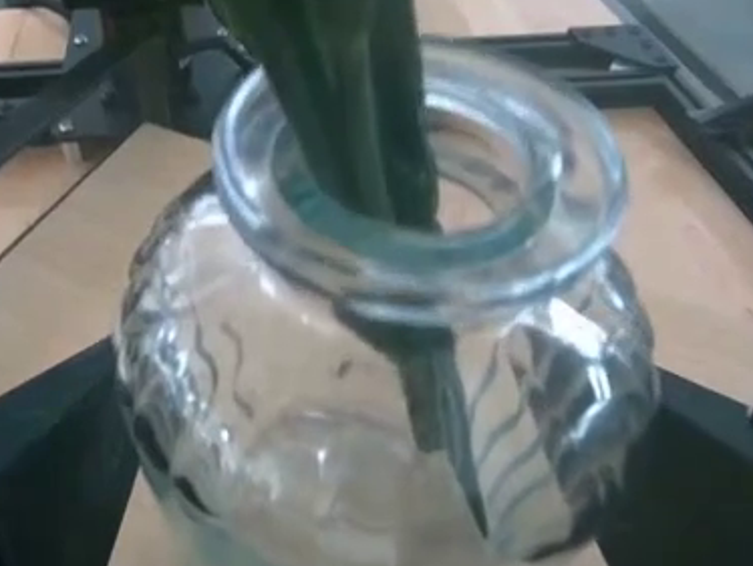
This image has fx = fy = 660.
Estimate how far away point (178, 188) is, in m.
0.190
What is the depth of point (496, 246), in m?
0.069
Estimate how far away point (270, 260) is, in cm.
7.1
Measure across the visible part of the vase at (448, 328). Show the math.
Physical size ≈ 6.4 cm
Edge pixels: (119, 382), (634, 299)
Size in the image = √((634 - 119)² + (382 - 299)²) = 522 px
